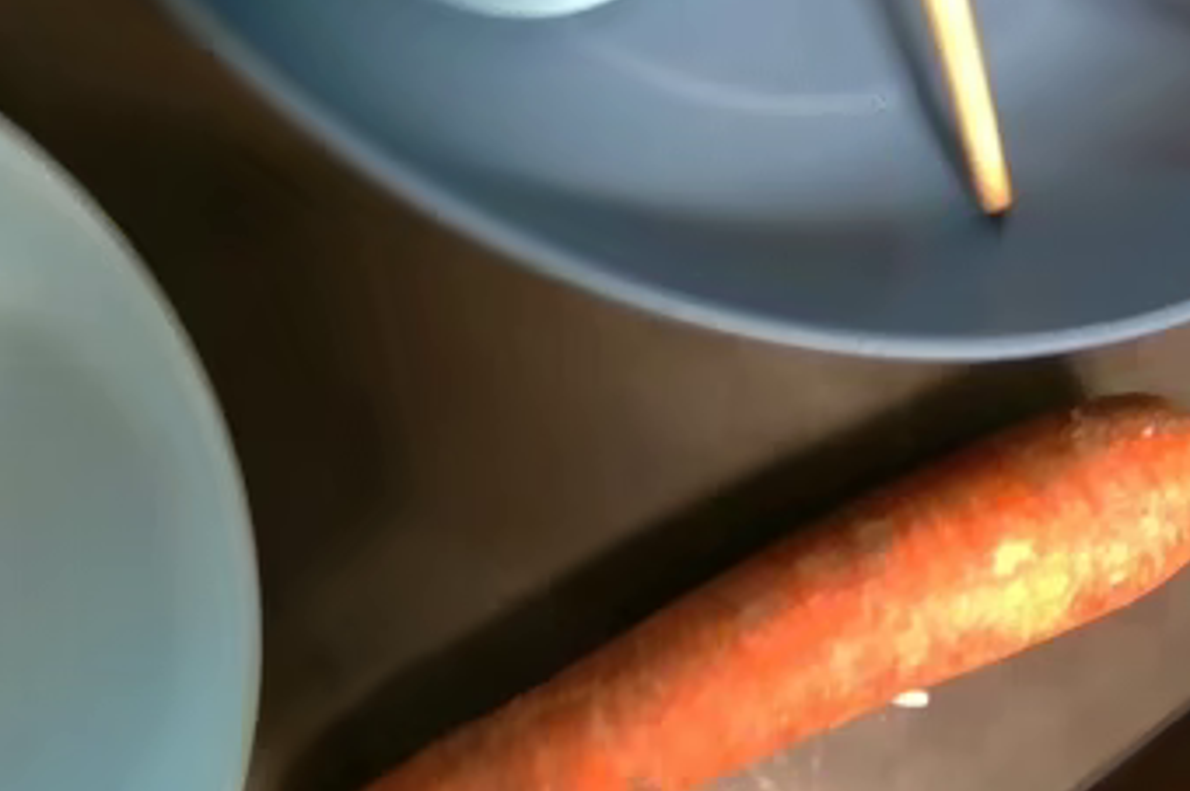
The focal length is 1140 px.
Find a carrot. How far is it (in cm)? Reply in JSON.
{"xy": [999, 547], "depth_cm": 14.2}
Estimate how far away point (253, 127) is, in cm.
15.1
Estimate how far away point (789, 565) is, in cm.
14.6
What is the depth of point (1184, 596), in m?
0.176
